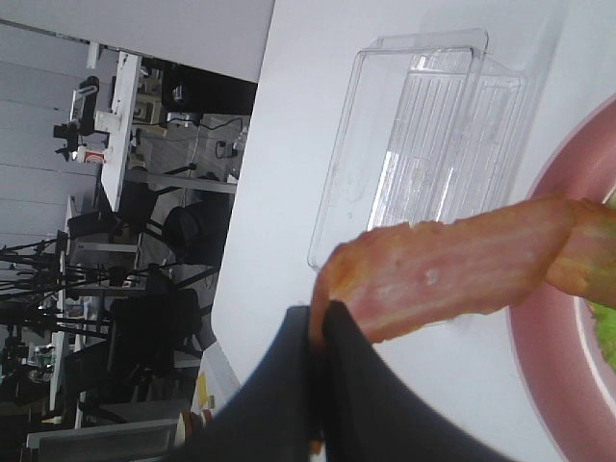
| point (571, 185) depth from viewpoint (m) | 0.25 |
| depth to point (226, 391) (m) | 1.25 |
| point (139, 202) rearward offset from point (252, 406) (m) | 2.91 |
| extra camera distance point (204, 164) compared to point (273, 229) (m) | 2.83 |
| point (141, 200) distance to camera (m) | 2.99 |
